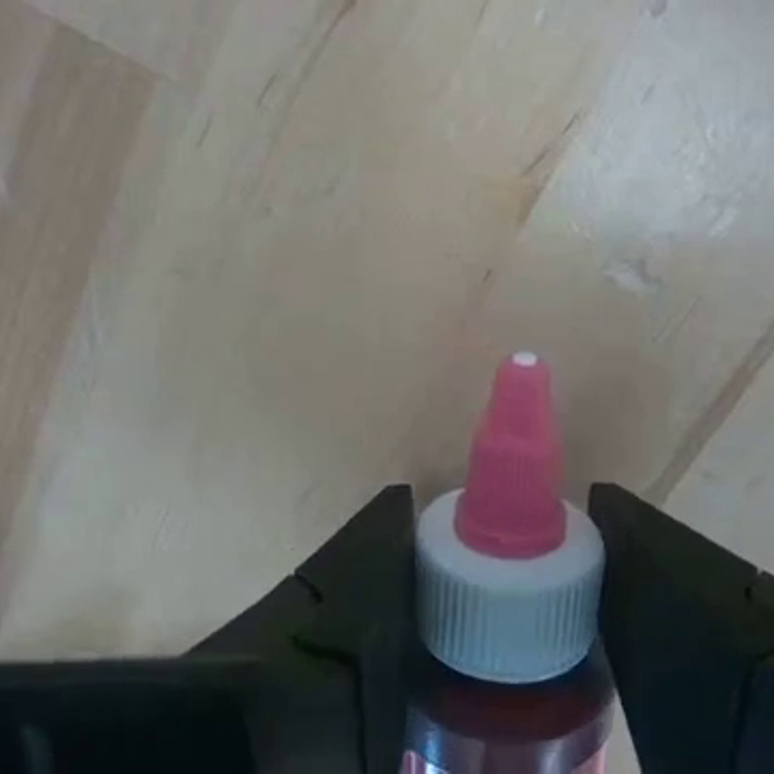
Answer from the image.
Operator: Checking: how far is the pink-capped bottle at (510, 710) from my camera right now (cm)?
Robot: 8.9 cm.
